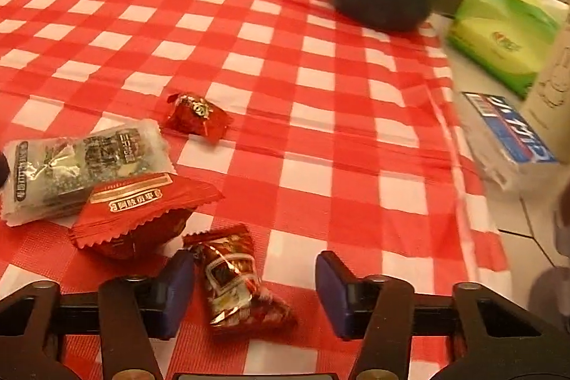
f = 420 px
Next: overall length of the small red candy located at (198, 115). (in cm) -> 3.7
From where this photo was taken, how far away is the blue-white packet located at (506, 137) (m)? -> 0.243
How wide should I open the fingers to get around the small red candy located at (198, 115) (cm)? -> 2.2
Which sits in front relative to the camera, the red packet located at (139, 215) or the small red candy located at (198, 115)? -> red packet
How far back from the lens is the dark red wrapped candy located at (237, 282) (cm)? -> 15.0
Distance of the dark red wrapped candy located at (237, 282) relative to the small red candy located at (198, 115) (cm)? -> 11.1
